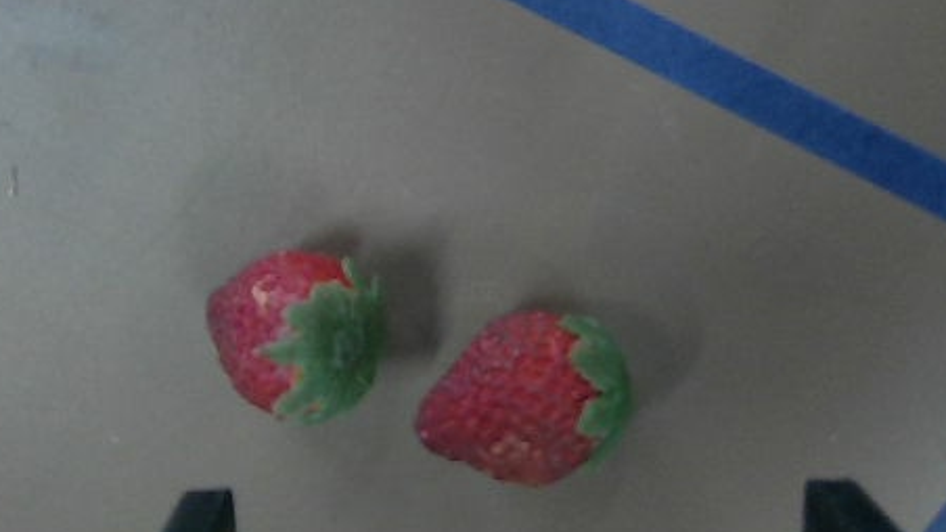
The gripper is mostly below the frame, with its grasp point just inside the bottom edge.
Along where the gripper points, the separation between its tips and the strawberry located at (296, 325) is 1 centimeter.
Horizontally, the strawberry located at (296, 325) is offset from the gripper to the left.
